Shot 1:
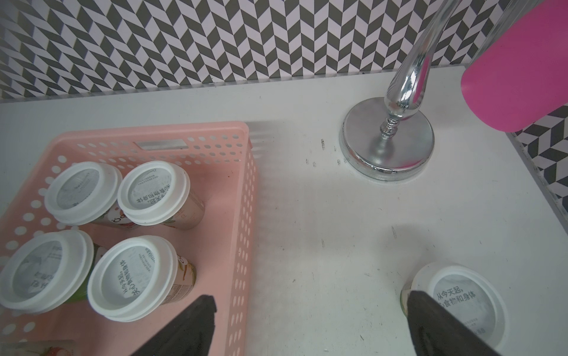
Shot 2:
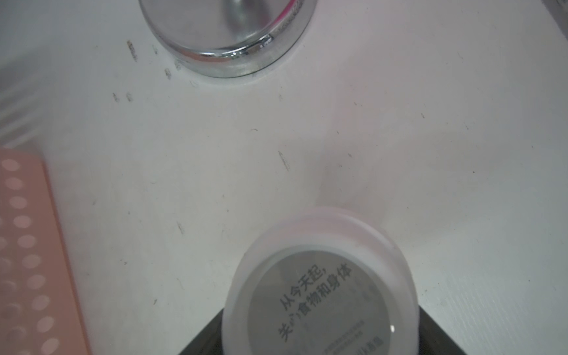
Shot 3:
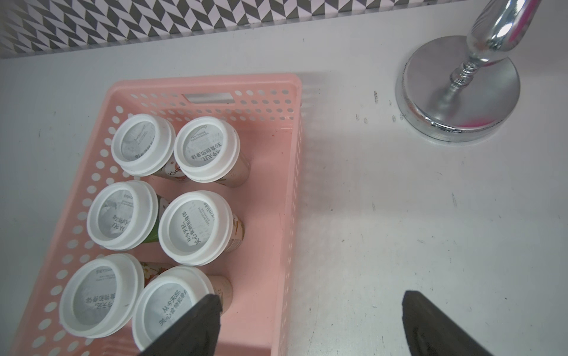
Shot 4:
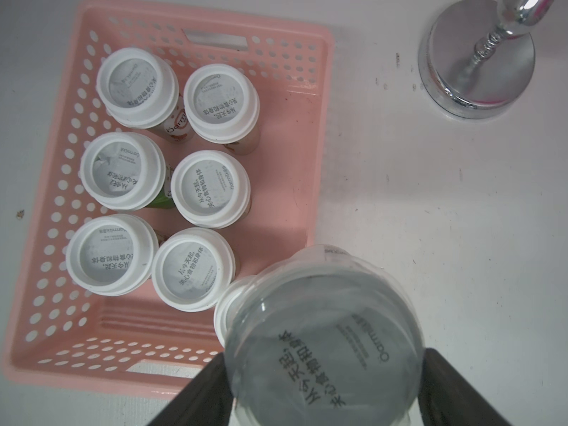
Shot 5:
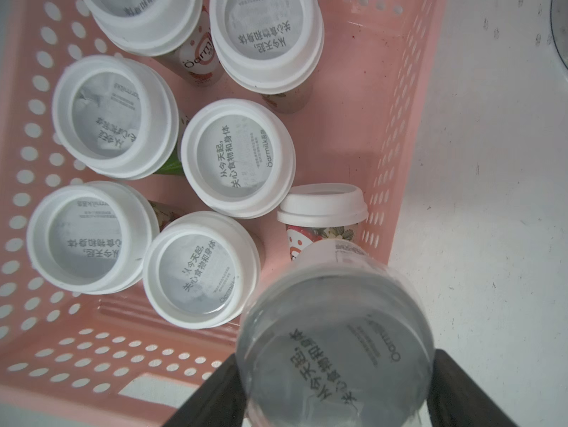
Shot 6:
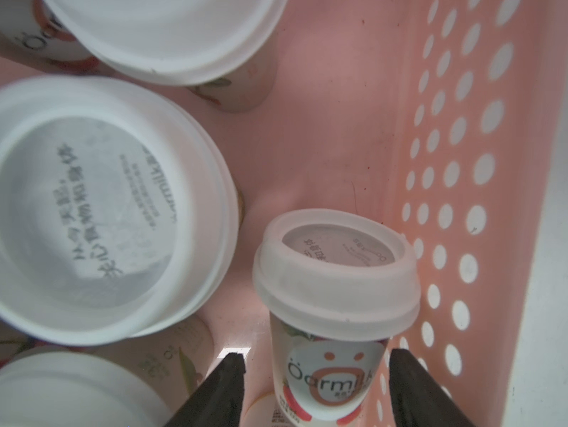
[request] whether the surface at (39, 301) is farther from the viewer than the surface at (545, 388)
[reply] no
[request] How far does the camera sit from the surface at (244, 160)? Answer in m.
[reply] The depth of the surface at (244, 160) is 0.143m.
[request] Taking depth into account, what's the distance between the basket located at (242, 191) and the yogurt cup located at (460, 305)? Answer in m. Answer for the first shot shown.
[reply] The straight-line distance between the basket located at (242, 191) and the yogurt cup located at (460, 305) is 0.229m.
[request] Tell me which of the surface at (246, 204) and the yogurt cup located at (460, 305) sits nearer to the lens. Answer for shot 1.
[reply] Between the surface at (246, 204) and the yogurt cup located at (460, 305), the one that comes first in depth is the yogurt cup located at (460, 305).
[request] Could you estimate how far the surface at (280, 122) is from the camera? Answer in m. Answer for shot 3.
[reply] The depth of the surface at (280, 122) is 0.286m.
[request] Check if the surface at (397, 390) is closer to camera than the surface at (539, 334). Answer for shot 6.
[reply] yes
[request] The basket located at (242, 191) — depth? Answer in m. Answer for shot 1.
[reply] From where the picture was taken, the basket located at (242, 191) is about 0.222m away.
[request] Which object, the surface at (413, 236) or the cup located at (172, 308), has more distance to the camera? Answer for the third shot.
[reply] Comparing the cup located at (172, 308) and the surface at (413, 236), the more distant object is the surface at (413, 236).
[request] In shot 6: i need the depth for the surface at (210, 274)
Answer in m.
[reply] Along the camera's viewing axis, the surface at (210, 274) is 0.074m out.
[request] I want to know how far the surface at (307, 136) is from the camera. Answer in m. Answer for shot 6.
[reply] The surface at (307, 136) appears at a camera distance of 0.140m.
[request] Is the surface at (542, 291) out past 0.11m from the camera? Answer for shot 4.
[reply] yes
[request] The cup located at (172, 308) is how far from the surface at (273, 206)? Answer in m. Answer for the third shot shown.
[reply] The distance from the surface at (273, 206) to the cup located at (172, 308) is 0.146m.
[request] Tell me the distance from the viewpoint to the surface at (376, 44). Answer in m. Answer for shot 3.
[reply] The distance between the lens and the surface at (376, 44) is 0.328m.
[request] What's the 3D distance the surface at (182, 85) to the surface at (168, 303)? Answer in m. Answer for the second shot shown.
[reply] A straight line from the surface at (182, 85) to the surface at (168, 303) would be 0.164m long.
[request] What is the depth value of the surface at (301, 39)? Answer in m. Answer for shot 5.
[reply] Along the camera's viewing axis, the surface at (301, 39) is 0.156m out.
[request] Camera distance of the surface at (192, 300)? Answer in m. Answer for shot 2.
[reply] The surface at (192, 300) lies at roughly 0.171m from the camera.
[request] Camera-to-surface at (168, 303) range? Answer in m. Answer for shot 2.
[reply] In camera coordinates, the surface at (168, 303) has a depth of 0.175m.
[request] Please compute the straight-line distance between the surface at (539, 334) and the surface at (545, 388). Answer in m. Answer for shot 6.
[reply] Straight-line distance, the surface at (539, 334) to the surface at (545, 388): 0.037m.
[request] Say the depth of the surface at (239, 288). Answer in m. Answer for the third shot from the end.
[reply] Along the camera's viewing axis, the surface at (239, 288) is 0.221m out.
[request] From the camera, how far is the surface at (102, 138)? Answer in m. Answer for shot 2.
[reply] Relative to the camera, the surface at (102, 138) sits at a depth of 0.204m.
